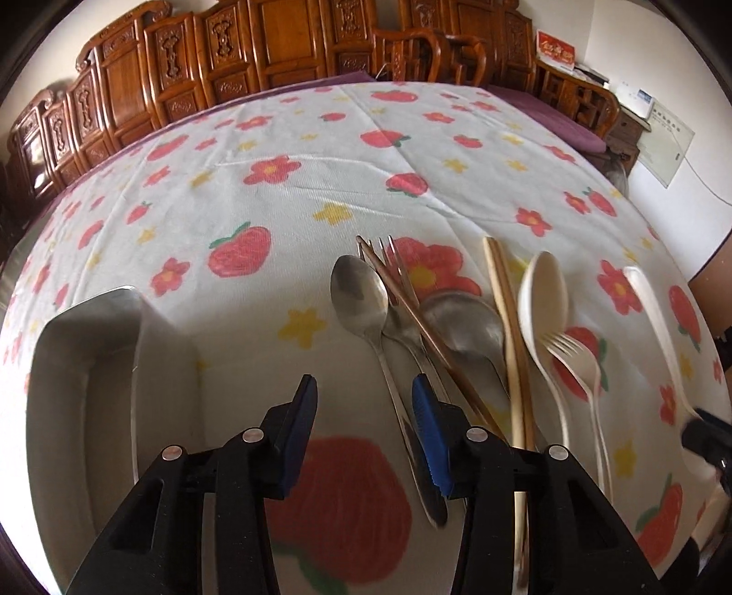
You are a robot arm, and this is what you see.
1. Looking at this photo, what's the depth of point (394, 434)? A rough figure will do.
12 cm
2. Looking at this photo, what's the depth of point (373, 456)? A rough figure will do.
12 cm
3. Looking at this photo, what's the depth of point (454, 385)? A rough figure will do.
13 cm
